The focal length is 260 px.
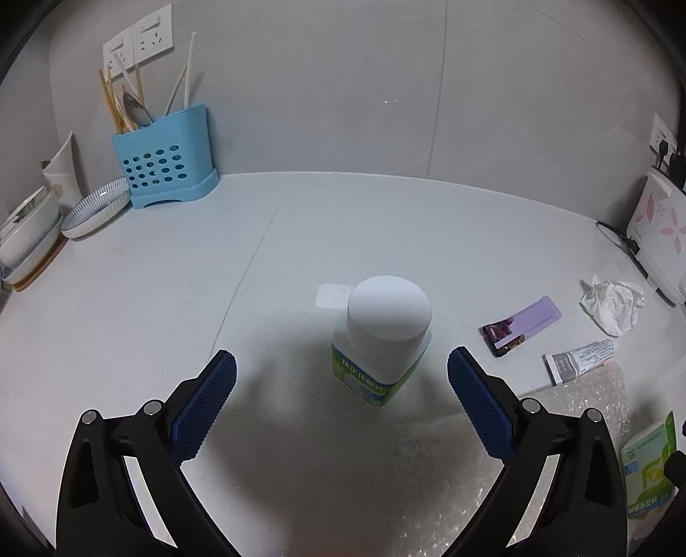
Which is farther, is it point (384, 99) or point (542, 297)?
point (384, 99)

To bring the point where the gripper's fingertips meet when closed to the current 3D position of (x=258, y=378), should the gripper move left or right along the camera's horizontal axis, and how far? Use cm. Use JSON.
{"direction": "left", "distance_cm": 5.2}

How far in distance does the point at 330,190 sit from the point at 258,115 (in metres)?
0.16

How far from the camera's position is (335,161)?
358 mm

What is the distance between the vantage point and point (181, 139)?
0.26 metres

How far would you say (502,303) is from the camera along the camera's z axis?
20.0 cm

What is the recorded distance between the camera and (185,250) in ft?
0.80

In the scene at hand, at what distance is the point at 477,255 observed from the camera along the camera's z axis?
24.5 cm

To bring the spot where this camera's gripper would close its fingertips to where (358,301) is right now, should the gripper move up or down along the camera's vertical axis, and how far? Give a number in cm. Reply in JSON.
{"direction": "up", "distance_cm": 2.6}

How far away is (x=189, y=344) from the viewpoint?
0.17m

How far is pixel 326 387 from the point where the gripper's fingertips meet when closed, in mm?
38

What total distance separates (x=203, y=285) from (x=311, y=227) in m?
0.12

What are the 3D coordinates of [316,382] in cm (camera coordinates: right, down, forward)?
(-1.5, 6.2, 15.5)

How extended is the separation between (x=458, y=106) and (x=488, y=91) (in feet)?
0.18

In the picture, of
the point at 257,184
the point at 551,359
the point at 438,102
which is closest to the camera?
the point at 551,359

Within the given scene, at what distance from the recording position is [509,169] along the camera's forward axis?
328mm

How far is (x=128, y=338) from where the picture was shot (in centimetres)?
16.7

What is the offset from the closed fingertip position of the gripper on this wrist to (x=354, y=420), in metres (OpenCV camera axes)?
(0.008, 0.045, 0.007)

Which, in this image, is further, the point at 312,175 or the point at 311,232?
the point at 312,175

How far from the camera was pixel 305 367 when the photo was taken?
0.16 meters

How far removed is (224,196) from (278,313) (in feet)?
0.74

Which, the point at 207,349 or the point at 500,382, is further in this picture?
the point at 207,349

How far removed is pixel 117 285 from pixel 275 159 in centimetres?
27.9

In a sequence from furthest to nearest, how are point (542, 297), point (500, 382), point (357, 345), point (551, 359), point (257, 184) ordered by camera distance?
point (257, 184) > point (542, 297) > point (551, 359) > point (357, 345) > point (500, 382)

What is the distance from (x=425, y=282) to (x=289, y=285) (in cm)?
11.4

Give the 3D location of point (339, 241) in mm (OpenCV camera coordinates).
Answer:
(-1, -40, 253)

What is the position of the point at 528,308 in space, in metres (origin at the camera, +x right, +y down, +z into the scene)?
(0.167, 0.024, 0.190)
